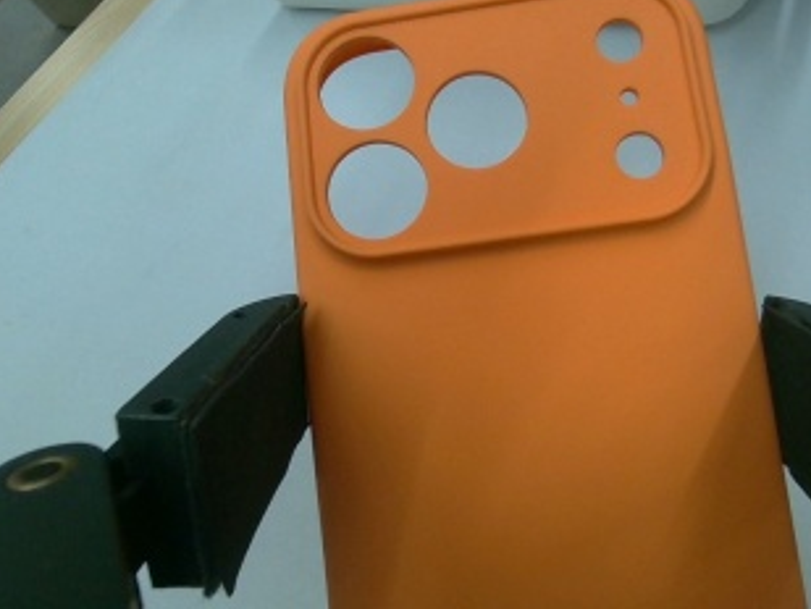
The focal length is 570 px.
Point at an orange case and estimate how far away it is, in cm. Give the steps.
Position in the image: (549, 473)
Opposite edges: (305, 331), (749, 286)
Apparent size = sqrt((749 - 305)**2 + (331 - 286)**2) = 446 px
Physical size ~ 6.7 cm
Distance = focal length * physical size / apparent size = 570 * 6.7 / 446 = 8.6 cm
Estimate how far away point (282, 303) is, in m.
0.086
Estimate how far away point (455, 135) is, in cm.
26.1
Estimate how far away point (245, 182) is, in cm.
28.0
